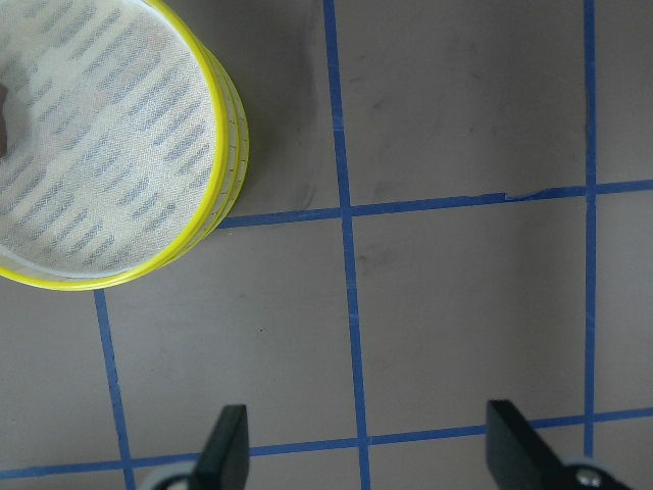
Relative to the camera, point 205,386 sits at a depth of 47.1 cm.
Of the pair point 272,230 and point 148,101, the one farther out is point 272,230.
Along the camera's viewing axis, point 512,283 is 46.3 cm out.
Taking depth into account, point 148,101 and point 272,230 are 15.8 cm apart.
